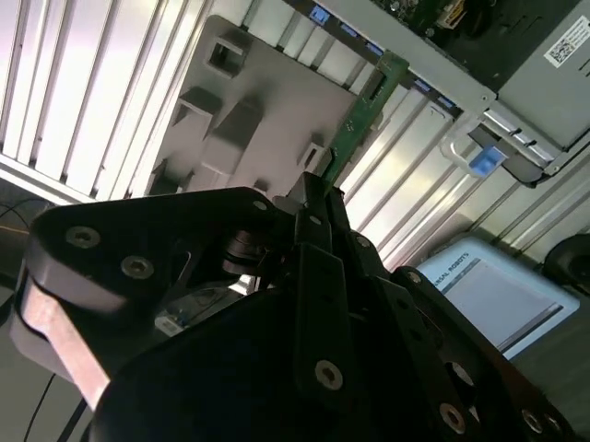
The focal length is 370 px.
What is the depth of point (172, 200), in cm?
9.9
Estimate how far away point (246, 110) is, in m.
0.37
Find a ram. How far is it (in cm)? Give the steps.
Location: (364, 110)
Endpoints: (321, 175), (398, 57)
Span in the image = sqrt((398 - 321)^2 + (175 - 57)^2) = 141 px
Real span: about 6.0 cm
Distance = focal length * real span / span in the image = 370 * 6.0 / 141 = 15.7 cm
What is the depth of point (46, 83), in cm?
40.3
